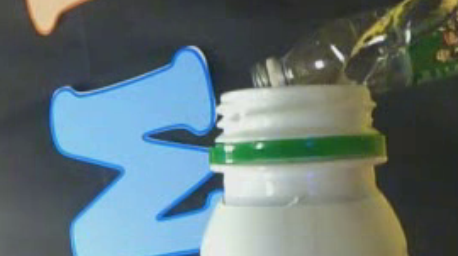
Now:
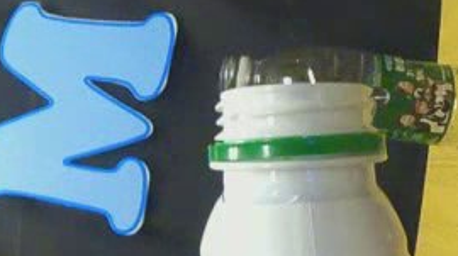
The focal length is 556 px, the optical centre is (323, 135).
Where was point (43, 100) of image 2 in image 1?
[114, 172]
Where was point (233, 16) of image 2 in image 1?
[250, 24]
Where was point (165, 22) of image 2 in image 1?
[191, 56]
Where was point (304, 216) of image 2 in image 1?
moved
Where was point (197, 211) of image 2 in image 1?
hidden
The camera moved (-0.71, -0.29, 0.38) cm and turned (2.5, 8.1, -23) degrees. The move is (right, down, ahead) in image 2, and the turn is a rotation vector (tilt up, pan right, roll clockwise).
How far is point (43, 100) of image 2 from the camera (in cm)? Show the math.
Same point in image 1: (114, 172)
Lens distortion: too large to triangulate
Depth: about 75.6 cm
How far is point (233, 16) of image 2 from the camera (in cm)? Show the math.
Same point in image 1: (250, 24)
Lens distortion: too large to triangulate
Depth: about 79.5 cm
